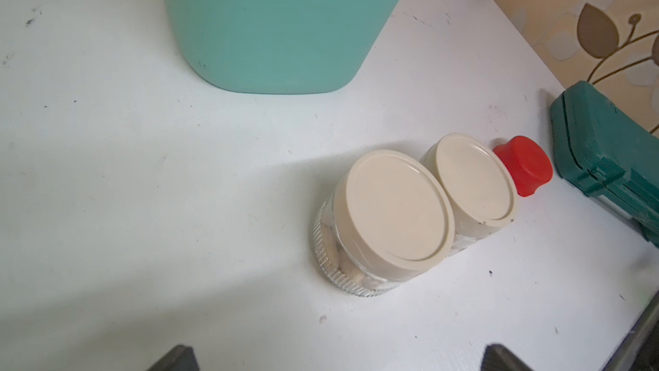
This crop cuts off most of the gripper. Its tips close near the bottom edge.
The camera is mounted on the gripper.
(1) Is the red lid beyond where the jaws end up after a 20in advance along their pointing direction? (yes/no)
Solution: no
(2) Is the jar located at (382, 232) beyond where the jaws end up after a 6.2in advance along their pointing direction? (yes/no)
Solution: no
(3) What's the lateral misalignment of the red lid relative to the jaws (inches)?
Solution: right: 8.6in
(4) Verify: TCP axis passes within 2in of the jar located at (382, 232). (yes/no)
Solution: yes
